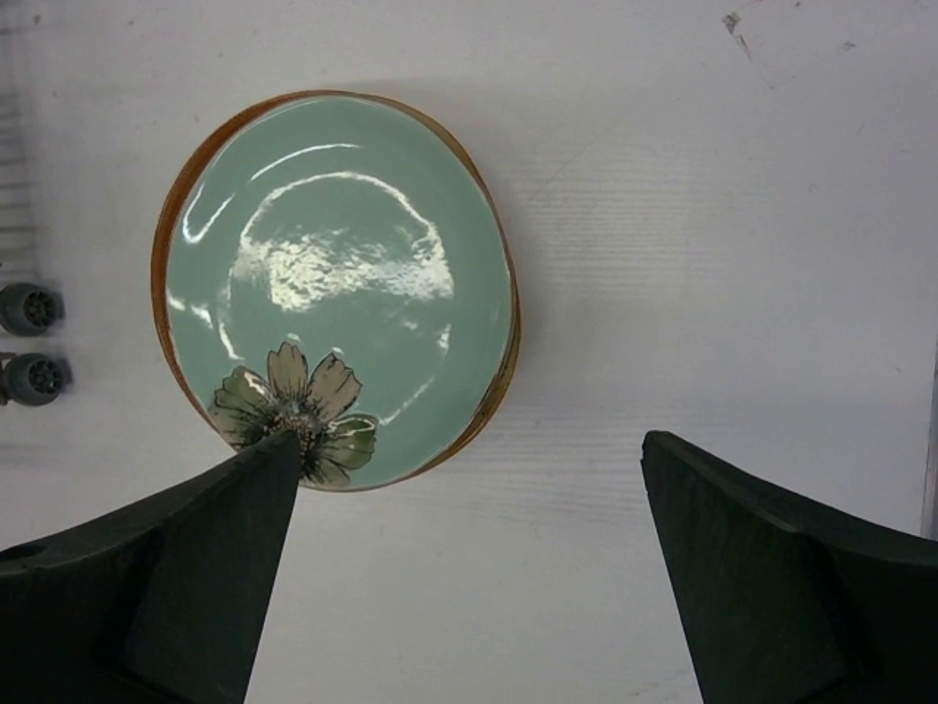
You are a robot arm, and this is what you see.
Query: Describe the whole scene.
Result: A glossy pale green plate with a brown rim and a flower design lies on a white surface, with what looks like more brown rim showing beneath it. Two dark gripper fingers reach in from the bottom corners. At the left edge there are two small dark wheel-like parts and some blurry grey lines.
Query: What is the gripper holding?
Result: Nothing; its fingers are apart.
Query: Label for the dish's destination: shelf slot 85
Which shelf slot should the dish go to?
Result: It should go to shelf slot 85.
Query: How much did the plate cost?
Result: The photo doesn't show what the plate cost, so I can't tell.
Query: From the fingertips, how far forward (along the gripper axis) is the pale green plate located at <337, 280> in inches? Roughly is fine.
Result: about 5 inches
